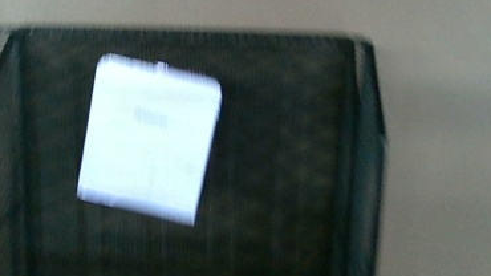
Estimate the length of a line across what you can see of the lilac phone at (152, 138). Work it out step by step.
Physical span ≈ 8.1 cm
Edge pixels: (88, 124), (210, 152)
Span in pixels = √((210 − 88)² + (152 − 124)²) = 125 px
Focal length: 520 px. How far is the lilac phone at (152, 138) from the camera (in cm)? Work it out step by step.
Depth = focal length × physical span ÷ span in pixels = 520 × 8.1 ÷ 125 = 33.7 cm
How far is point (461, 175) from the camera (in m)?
0.378
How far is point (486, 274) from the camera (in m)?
0.392
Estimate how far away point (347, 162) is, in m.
0.368
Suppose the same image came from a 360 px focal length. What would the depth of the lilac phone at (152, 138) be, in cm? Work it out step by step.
Depth = focal length × physical span ÷ span in pixels = 360 × 8.1 ÷ 125 = 23.3 cm
